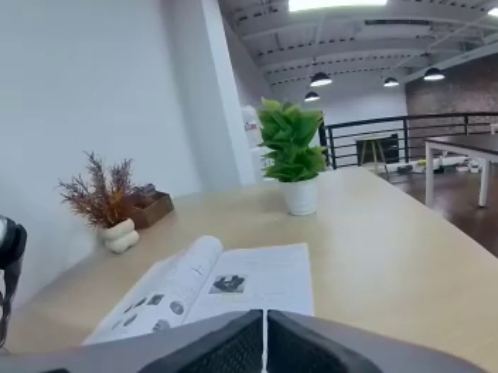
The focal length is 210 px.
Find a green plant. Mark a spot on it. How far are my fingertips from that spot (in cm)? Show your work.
Where the fingertips would meet: pixel (256, 304), depth ≈ 10.7 cm
Green plant: pixel (289, 126), depth ≈ 46.1 cm
Forward = object depth − fingertip depth = 46.1 − 10.7 = 35.4 cm
Right of the fingertips ≈ 5.1 cm
Down from the fingertips ≈ -22.7 cm
Straight-line distance = √(forward² + right² + down²) = √(35.4² + 5.1² + (-22.7)²) = 42.4 cm
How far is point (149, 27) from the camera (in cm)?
98.5
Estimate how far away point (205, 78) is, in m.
1.39
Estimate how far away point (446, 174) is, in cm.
317.4
